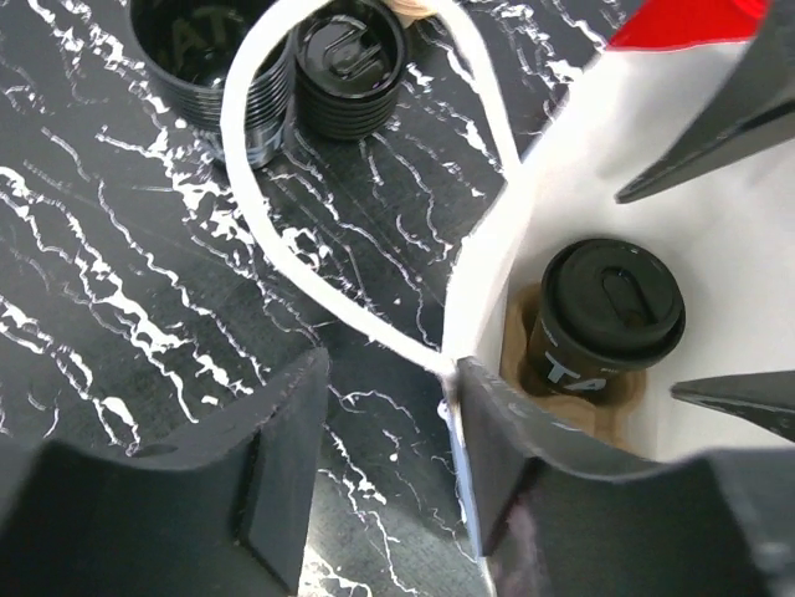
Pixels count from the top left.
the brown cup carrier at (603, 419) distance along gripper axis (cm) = 7
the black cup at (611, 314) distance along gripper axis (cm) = 9
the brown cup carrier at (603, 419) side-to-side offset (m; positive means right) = +0.14
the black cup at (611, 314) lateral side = right
